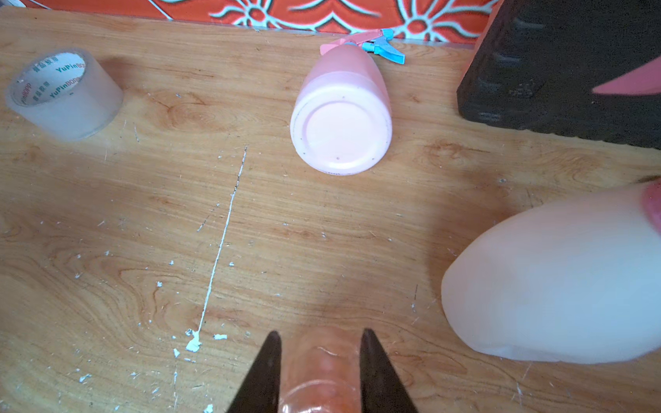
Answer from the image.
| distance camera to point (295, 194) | 0.253 meters |
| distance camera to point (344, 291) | 0.216 meters |
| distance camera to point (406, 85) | 0.304 meters |
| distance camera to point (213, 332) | 0.207 meters |
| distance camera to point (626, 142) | 0.248 meters |
